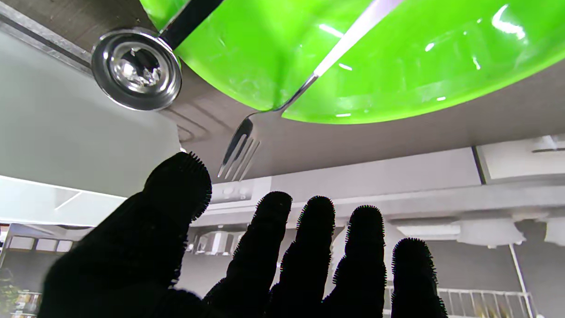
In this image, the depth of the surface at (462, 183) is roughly 33.2 centimeters.
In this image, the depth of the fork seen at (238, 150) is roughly 16.8 centimeters.
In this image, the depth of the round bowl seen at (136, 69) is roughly 10.4 centimeters.
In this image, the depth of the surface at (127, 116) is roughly 19.3 centimeters.
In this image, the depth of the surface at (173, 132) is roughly 23.2 centimeters.
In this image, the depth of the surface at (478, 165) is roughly 33.2 centimeters.
